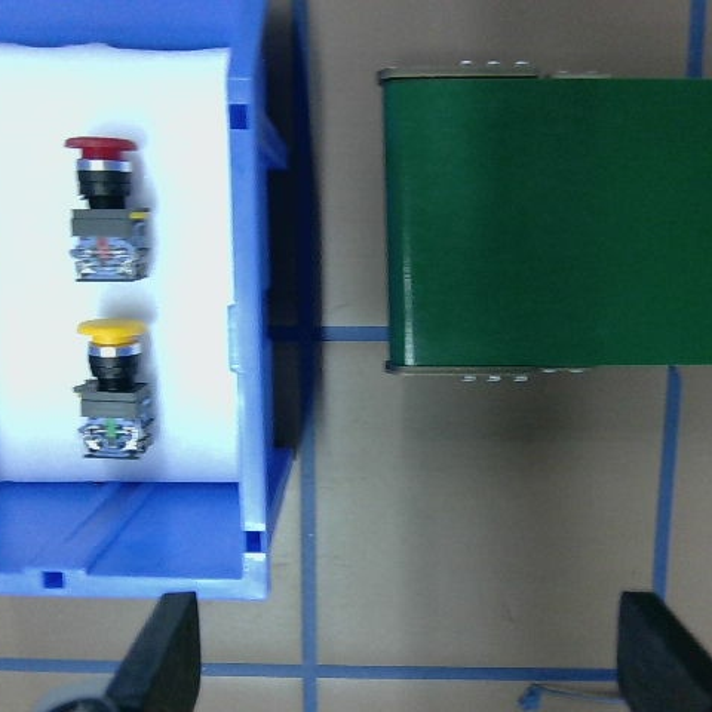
Query: what depth is the yellow button at (109,333) at
Result: About 385 mm.
Query: Give the horizontal offset in the image from the fingertips to the red cap.
Result: About 155 mm to the left.
Query: i need the depth for the red cap
Result: I'd estimate 365 mm.
Query: How far should you strafe to line up with the yellow button at (109,333)?
Result: Estimate: 155 mm to the left.
